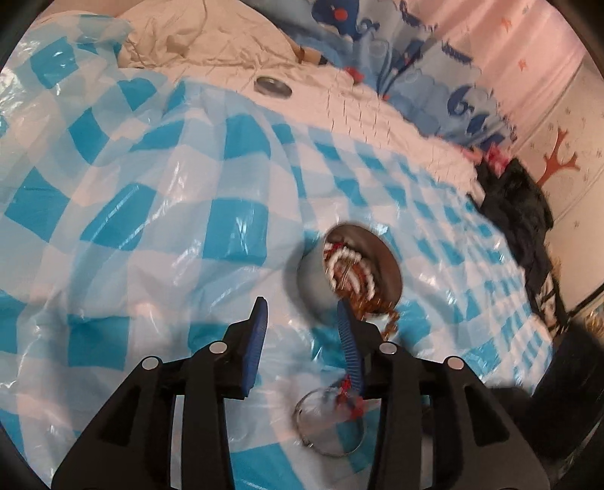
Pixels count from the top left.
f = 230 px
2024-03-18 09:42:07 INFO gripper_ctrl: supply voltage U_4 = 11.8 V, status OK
Tell me the distance between the camera and the blue-checked plastic sheet located at (150, 226). Report lengths in centimetres. Tell me briefly.
It's roughly 15.5 cm from the lens.
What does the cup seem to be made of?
The cup seems to be made of metal.
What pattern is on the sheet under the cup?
Checked
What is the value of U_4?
The value of U_4 is 11.8 V.
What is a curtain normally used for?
Privacy
